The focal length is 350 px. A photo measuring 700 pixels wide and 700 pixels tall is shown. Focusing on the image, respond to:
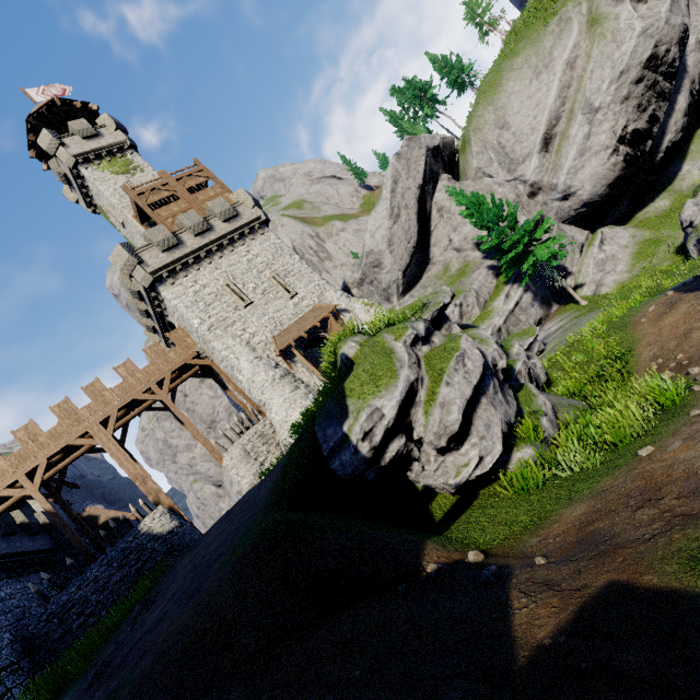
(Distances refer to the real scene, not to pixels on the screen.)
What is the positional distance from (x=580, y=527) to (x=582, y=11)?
137 ft

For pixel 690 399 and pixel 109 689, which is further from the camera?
pixel 690 399

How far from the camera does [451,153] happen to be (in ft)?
123

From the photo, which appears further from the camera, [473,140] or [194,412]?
[194,412]

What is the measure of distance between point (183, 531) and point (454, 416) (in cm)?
1880

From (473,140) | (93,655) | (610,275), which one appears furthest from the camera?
(473,140)

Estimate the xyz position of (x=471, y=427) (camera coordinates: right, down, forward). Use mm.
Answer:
(3013, 1905, 8648)

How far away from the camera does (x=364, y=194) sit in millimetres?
63406

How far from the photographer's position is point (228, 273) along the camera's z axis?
25312 millimetres

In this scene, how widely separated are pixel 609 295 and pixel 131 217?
122 feet

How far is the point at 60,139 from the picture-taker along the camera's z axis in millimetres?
29578

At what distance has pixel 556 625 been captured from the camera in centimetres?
339

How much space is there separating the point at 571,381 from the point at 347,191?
5974cm

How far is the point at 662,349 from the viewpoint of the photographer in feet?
42.4

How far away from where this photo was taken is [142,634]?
809 cm

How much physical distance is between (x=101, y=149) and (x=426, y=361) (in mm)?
36101

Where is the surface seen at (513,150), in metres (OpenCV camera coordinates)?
(14.92, -18.21, 31.94)

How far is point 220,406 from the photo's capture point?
168ft

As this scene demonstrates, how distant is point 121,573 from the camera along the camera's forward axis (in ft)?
59.5

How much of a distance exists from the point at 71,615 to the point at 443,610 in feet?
71.1

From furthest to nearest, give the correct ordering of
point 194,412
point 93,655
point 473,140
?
point 194,412
point 473,140
point 93,655

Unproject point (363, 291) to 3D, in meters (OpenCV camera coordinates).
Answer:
(1.41, -6.04, 36.12)

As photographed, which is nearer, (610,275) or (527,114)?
(610,275)
